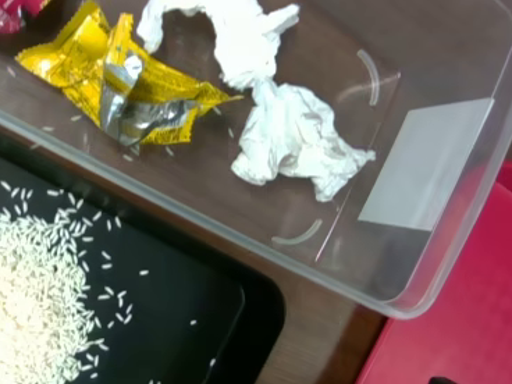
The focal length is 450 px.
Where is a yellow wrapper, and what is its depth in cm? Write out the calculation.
Position in the image: (86, 60)
Opposite edges: (62, 29), (191, 134)
Apparent size = √((191 - 62)² + (134 - 29)²) = 166 px
True size ≈ 9.0 cm
Depth = focal length · true size / apparent size = 450 · 9.0 / 166 = 24.4 cm
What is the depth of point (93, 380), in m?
0.274
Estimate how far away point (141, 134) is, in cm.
23.9
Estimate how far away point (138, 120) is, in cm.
23.9
